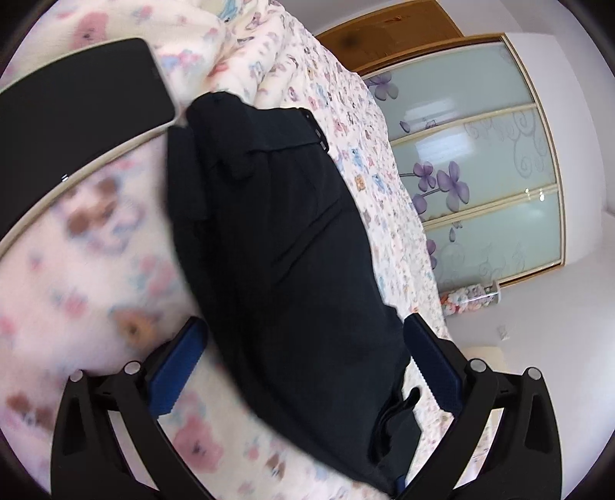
Can you tell if the spot at (225, 182) is closer to the camera than the spot at (423, 64)?
A. No
B. Yes
B.
Can you tell if the spot at (341, 116) is closer to the camera than the spot at (439, 180)?
A. No
B. Yes
B.
Can you tell if the spot at (239, 134) is closer to the camera than the spot at (438, 145)?
A. Yes
B. No
A.
Tell me how far into the scene the spot at (210, 277) sits, measured from the camera.
A. 17 centimetres
B. 10 centimetres
C. 6 centimetres
D. 4 centimetres
B.
